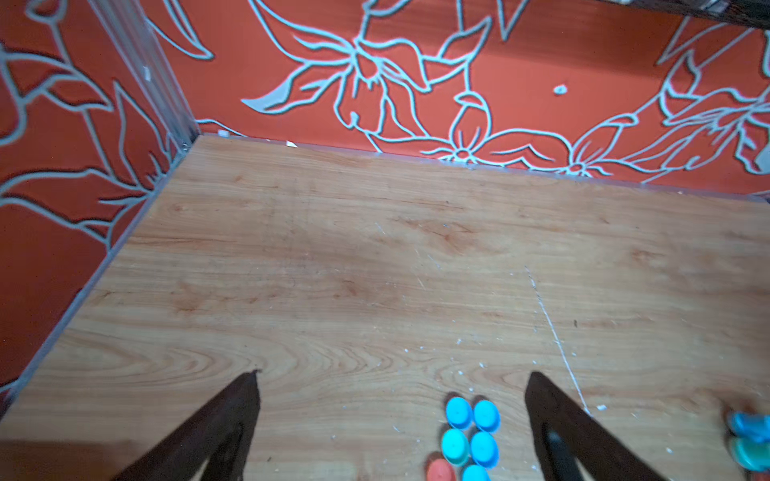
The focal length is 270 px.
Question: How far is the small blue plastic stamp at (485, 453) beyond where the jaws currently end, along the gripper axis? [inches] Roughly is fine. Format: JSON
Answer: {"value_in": 3}

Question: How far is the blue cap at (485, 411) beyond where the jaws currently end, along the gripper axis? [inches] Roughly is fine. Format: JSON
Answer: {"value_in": 4}

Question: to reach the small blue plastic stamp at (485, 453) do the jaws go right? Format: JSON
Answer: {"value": true}

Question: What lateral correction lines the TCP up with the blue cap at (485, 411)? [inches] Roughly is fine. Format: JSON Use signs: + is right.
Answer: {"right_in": 4}

